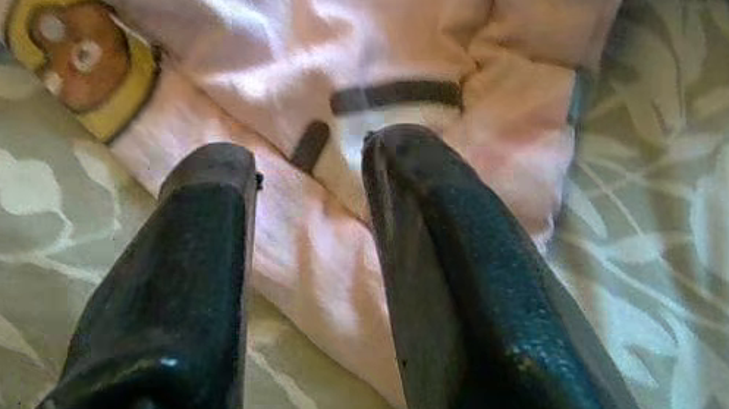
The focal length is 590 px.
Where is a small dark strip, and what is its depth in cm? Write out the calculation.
Location: (405, 91)
Edges: (330, 100), (459, 92)
Apparent size = sqrt((459 - 330)**2 + (100 - 92)**2) = 129 px
Physical size ~ 5.0 cm
Distance from the camera = focal length * physical size / apparent size = 590 * 5.0 / 129 = 22.9 cm
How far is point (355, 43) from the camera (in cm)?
23.3
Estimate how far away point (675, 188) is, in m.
0.223
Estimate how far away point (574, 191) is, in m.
0.223
